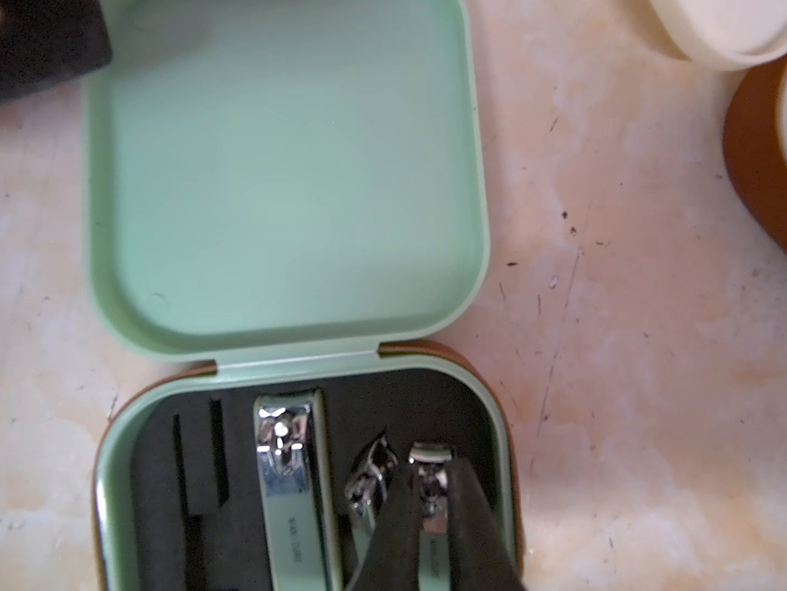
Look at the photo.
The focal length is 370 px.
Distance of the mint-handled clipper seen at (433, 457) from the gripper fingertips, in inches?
0.5

